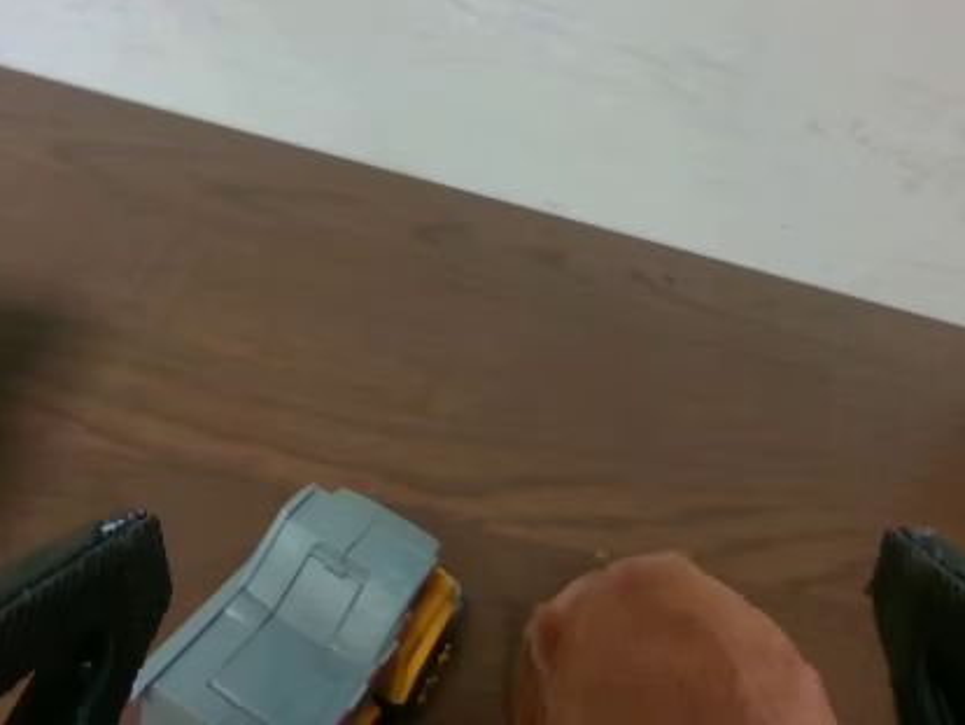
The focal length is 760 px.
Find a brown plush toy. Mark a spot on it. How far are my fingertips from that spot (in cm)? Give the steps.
Where the fingertips would meet: at (511, 580), depth ~ 9.5 cm
Brown plush toy: at (651, 646), depth ~ 20.8 cm
Forward = object depth - fingertip depth = 20.8 - 9.5 = 11.3 cm
Right of the fingertips ~ 3.8 cm
Down from the fingertips ~ 6.0 cm
Distance = sqrt(forward**2 + right**2 + down**2) = sqrt(11.3**2 + 3.8**2 + 6.0**2) = 13.3 cm
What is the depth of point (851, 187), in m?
0.61
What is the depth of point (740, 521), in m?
0.37
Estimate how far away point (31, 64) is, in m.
0.56
